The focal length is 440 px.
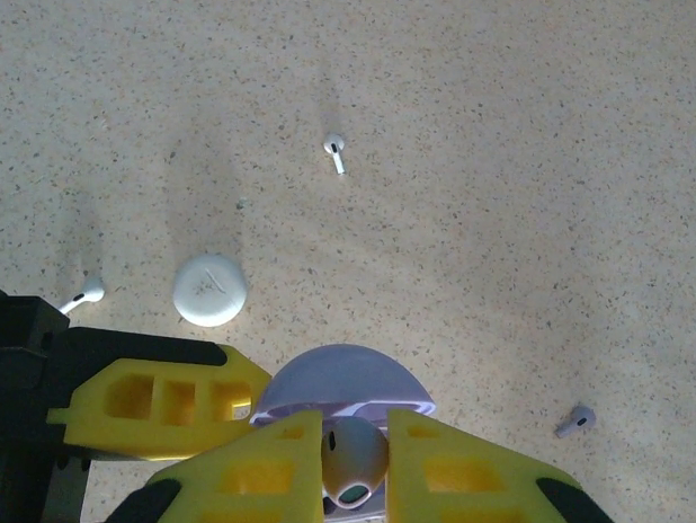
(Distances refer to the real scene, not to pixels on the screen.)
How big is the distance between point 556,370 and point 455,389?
0.083 meters

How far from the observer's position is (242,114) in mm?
349

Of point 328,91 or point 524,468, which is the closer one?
point 524,468

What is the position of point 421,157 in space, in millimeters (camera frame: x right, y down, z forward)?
(60, -85, 361)

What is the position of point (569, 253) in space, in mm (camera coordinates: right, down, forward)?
(181, -7, 359)

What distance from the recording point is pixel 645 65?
1.369 feet

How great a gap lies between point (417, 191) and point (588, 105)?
188 mm

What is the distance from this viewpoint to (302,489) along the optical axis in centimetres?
6.0

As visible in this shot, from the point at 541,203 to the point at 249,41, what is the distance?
0.277 metres

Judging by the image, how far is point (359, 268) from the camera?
0.332 metres

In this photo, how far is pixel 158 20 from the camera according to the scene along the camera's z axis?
35.9cm

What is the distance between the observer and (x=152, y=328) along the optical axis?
30.2 cm

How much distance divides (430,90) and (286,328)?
0.234 m

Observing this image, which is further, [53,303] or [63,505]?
[53,303]

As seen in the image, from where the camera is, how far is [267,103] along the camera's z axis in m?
0.354

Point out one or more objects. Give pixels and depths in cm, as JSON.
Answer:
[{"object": "round white puck", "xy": [210, 290], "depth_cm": 29.3}, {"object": "open lid", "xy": [341, 378], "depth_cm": 10.2}, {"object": "loose white earbud", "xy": [335, 152], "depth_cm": 34.2}]

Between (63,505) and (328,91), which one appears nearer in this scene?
(63,505)

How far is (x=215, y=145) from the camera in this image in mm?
339
